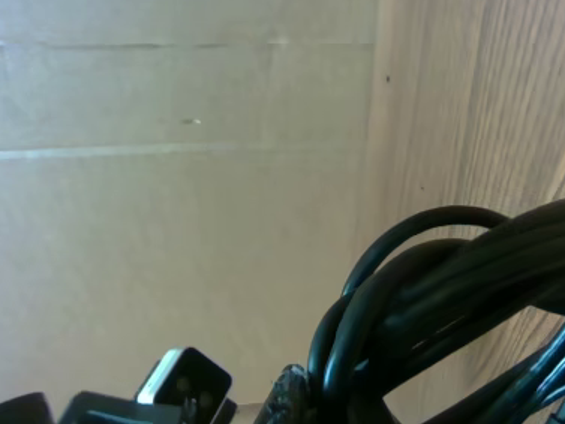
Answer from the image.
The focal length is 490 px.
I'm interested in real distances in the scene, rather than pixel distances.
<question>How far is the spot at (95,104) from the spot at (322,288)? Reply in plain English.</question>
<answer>They're about 18.2 inches apart.</answer>
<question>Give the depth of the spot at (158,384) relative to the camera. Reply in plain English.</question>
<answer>The depth is 11.9 inches.</answer>
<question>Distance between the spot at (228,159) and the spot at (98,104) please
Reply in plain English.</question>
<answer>The distance is about 6.7 inches.</answer>
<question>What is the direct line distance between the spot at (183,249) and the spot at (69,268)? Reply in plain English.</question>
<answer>Best guess: 7.0 inches.</answer>
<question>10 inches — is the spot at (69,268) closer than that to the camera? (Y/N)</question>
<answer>N</answer>
